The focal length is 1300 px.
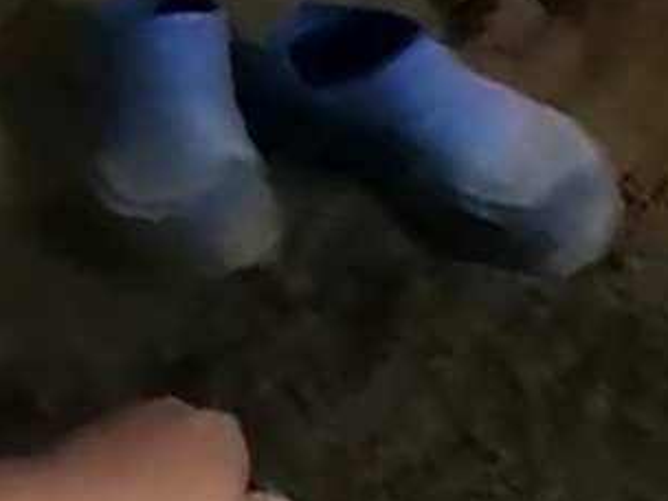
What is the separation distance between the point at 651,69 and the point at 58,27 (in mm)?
439

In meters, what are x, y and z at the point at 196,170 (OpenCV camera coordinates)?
(-0.082, -0.048, 0.792)

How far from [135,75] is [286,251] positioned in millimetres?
157

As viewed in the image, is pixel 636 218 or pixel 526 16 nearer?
pixel 636 218

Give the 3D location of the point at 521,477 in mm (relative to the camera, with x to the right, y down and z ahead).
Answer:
(92, 112, 632)

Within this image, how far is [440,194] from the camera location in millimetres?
791

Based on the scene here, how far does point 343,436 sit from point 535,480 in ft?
0.320

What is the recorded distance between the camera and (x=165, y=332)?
2.481ft

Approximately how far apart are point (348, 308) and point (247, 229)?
0.301 ft

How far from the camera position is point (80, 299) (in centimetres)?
76.2

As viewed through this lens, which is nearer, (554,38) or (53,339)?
(53,339)

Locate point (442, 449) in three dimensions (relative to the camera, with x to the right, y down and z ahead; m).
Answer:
(0.054, 0.099, 0.643)

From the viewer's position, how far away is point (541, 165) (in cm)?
79.0

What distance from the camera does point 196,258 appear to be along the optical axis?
77.8 cm

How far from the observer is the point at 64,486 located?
473mm

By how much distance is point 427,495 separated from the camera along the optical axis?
0.622 m

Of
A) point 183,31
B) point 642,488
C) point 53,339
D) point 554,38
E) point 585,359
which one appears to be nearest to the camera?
point 642,488

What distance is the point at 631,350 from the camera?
0.684 metres

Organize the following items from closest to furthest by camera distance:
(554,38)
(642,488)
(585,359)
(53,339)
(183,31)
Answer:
(642,488) < (585,359) < (53,339) < (183,31) < (554,38)

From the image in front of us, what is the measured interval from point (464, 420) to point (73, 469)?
236 mm

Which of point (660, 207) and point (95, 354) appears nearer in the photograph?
point (95, 354)

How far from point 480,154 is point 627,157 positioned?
146mm

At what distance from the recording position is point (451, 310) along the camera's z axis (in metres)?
0.715
